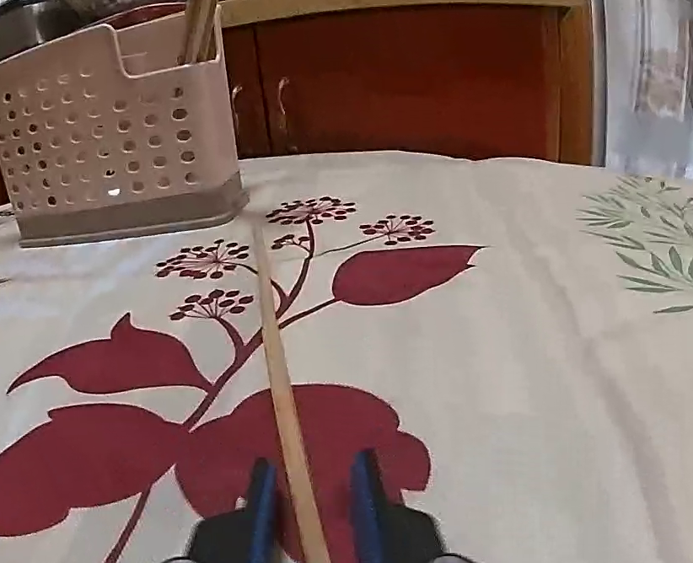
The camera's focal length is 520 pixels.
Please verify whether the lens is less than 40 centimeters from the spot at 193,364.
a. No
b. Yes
b
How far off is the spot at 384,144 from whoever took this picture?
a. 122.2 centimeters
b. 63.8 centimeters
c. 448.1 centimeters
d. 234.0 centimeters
b
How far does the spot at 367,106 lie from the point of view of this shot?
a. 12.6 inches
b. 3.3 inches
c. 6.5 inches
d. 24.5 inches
d
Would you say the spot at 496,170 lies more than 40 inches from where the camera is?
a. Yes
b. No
b
